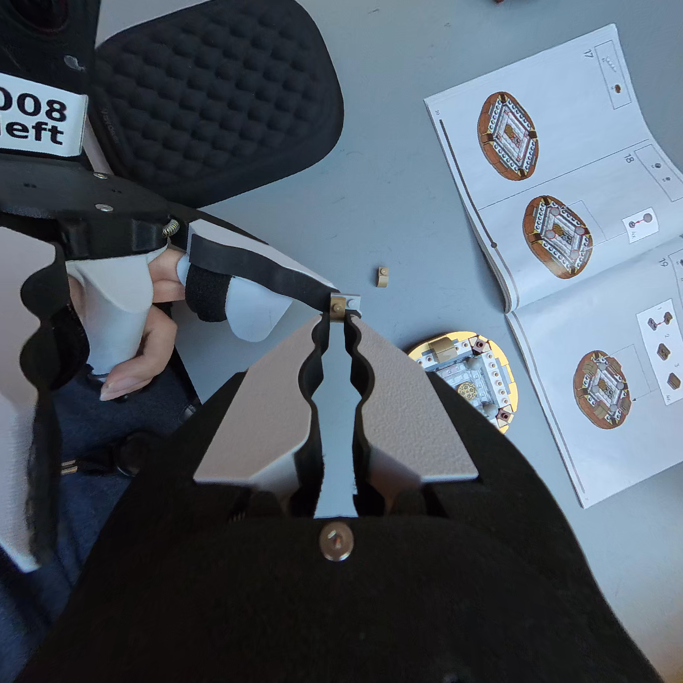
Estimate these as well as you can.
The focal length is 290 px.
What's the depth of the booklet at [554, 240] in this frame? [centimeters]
23.8 cm.
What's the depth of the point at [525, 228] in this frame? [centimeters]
24.0 cm.
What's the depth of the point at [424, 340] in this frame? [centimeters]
24.5 cm.
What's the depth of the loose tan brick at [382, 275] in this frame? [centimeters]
23.7 cm.
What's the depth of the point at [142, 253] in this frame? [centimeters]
13.7 cm.
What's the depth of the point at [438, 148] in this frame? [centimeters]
24.2 cm.
